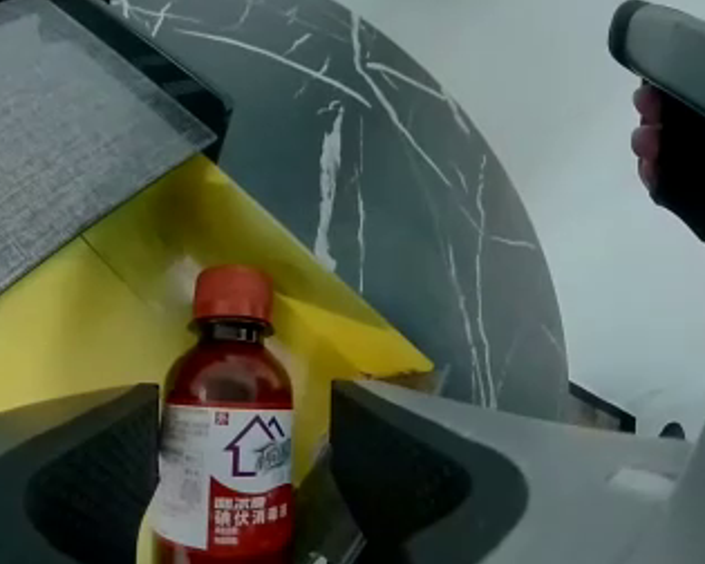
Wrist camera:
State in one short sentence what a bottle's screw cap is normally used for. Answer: It is used to seal the bottle so its contents don't spill.
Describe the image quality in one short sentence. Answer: The image is somewhat soft and hazy, with muted colours.
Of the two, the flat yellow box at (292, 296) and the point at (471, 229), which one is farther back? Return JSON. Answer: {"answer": "point at (471, 229)"}
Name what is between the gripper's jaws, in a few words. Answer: A bottle with a red cap
